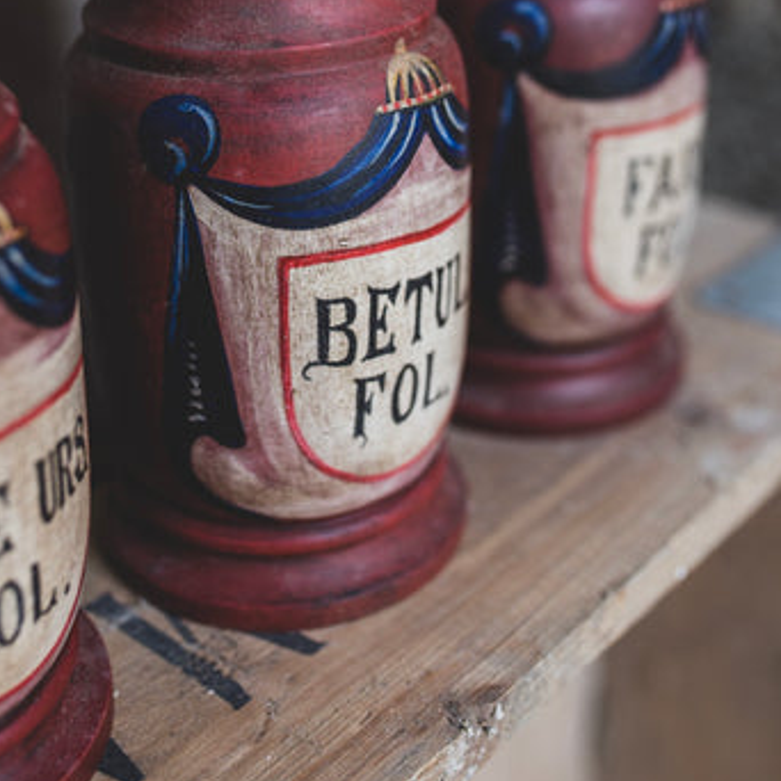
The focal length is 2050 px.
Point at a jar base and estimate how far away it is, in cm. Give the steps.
Location: (295, 556)
Edges: (126, 574), (460, 533)
Apparent size = √((460 − 126)² + (574 − 533)²) = 337 px
Physical size ≈ 7.4 cm
Depth = focal length × physical size / apparent size = 2050 × 7.4 / 337 = 45.0 cm
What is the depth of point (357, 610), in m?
0.455
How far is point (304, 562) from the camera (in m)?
0.453
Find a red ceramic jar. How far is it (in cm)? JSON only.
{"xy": [259, 74], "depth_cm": 40.6}
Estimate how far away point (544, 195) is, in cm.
49.0
